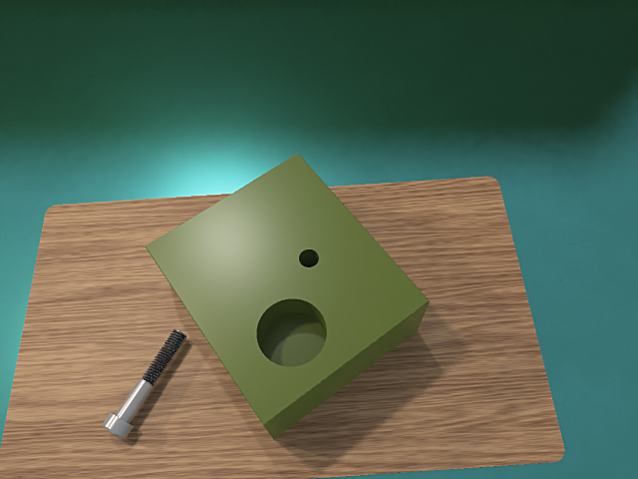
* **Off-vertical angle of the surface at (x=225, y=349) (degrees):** 90 degrees
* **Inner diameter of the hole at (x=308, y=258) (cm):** 1.4 cm
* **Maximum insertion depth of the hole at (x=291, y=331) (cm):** 2.7 cm
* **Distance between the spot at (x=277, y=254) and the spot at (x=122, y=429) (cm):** 15.5 cm
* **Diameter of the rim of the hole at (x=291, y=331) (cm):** 4.5 cm
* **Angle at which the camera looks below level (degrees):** 63 degrees
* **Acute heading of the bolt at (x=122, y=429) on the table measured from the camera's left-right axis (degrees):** 61 degrees
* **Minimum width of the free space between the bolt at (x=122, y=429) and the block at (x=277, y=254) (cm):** 1.1 cm
